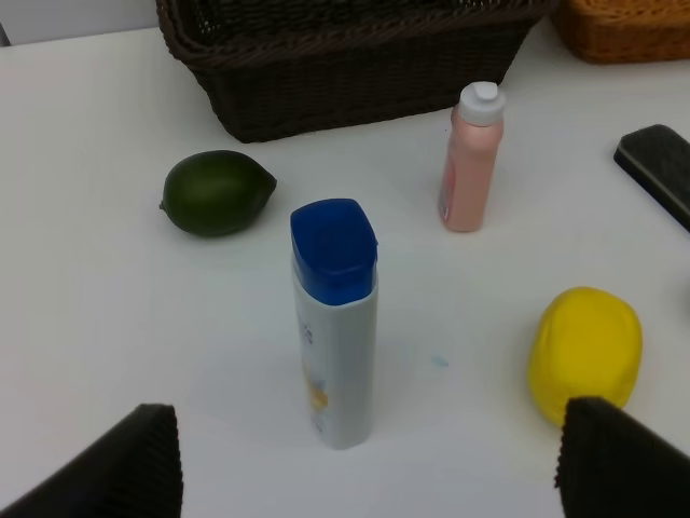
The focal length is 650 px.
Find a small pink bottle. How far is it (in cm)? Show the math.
Location: (471, 163)
Edge pixels: (447, 153), (495, 160)
Span in pixels = √((495 - 447)² + (160 - 153)²) = 49 px
True span ≈ 3.2 cm
Distance from the camera = focal length × true span / span in pixels = 650 × 3.2 / 49 = 42.4 cm
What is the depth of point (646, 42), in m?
0.577
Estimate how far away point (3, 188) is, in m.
0.506
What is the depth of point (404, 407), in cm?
40.5
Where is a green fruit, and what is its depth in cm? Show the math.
Location: (218, 191)
Edge pixels: (174, 166), (255, 220)
Span in pixels = √((255 - 174)² + (220 - 166)²) = 97 px
True span ≈ 6.6 cm
Distance from the camera = focal length × true span / span in pixels = 650 × 6.6 / 97 = 44.2 cm
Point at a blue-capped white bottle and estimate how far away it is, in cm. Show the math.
Location: (337, 323)
Edge pixels: (299, 325), (375, 322)
Span in pixels = √((375 - 299)² + (325 - 322)²) = 76 px
True span ≈ 3.4 cm
Distance from the camera = focal length × true span / span in pixels = 650 × 3.4 / 76 = 29.1 cm
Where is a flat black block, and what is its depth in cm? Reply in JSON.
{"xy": [660, 166], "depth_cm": 51.0}
